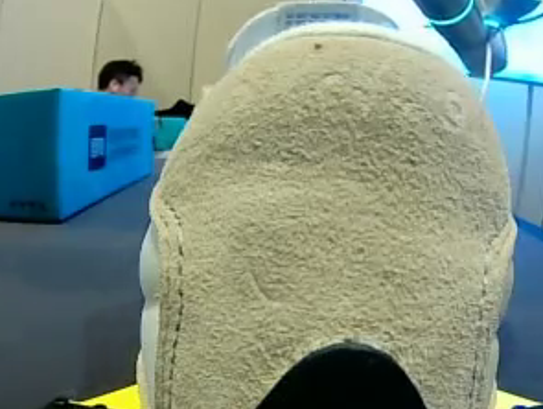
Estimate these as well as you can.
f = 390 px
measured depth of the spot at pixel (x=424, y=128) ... 0.065 metres
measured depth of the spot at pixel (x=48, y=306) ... 0.204 metres
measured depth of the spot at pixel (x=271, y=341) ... 0.062 metres
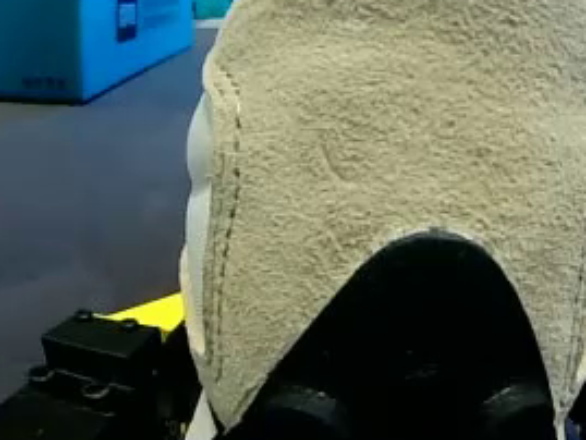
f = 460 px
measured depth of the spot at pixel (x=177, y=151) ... 0.295 metres
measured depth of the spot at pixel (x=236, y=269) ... 0.068 metres
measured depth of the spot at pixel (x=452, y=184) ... 0.061 metres
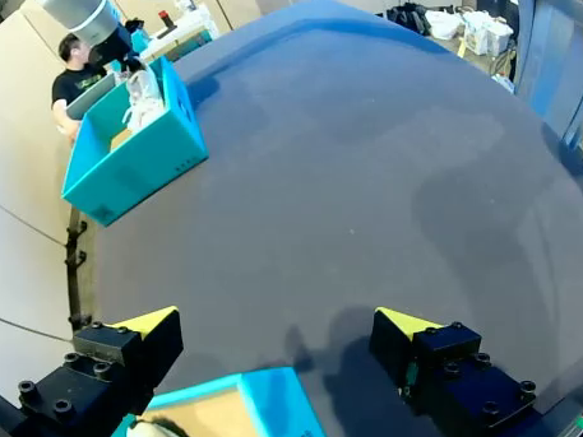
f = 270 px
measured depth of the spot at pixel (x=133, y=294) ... 0.414 metres
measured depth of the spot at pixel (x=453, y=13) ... 1.702 metres
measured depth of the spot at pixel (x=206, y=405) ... 0.292 metres
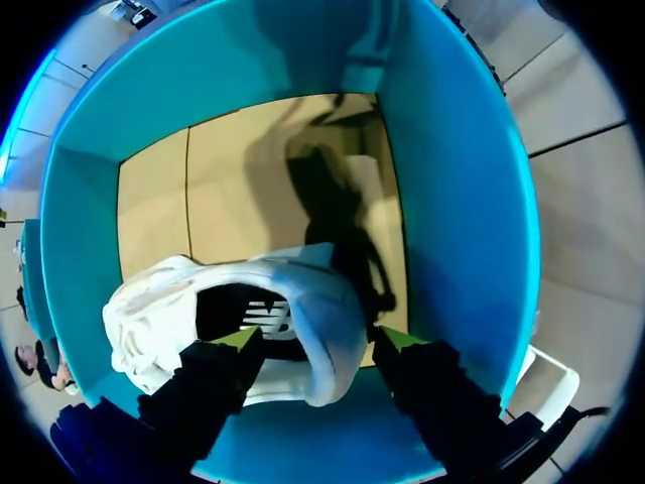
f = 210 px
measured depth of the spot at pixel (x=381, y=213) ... 0.184 metres
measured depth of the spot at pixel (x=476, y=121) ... 0.062 metres
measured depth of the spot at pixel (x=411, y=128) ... 0.128 metres
